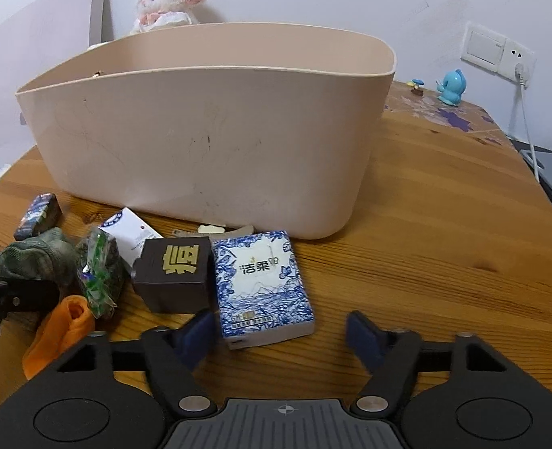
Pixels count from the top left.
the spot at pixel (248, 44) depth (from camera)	28.7 cm
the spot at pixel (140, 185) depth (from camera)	18.9 cm
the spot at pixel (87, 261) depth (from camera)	13.9 cm
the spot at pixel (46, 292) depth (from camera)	12.6 cm
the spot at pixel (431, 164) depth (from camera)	29.6 cm
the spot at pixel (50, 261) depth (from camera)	13.4 cm
